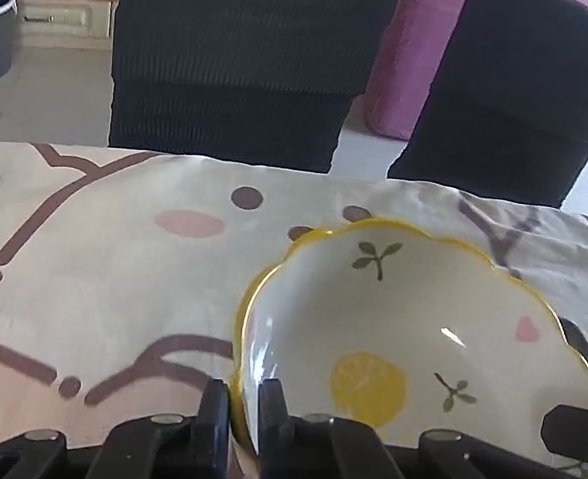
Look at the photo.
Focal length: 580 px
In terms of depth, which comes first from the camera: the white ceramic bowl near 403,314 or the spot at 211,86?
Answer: The white ceramic bowl near 403,314.
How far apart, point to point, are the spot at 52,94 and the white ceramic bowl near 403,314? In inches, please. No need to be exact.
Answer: Approximately 68 in.
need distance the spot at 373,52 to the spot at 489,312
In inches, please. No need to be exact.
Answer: Approximately 27 in.
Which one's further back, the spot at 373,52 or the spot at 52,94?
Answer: The spot at 52,94.
